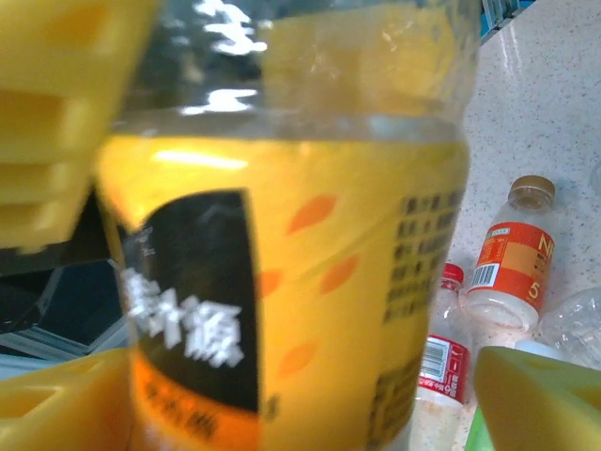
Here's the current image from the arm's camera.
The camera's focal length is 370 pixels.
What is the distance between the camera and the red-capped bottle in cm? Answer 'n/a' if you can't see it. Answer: 30.5
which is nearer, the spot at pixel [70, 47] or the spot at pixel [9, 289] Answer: spot at pixel [70, 47]
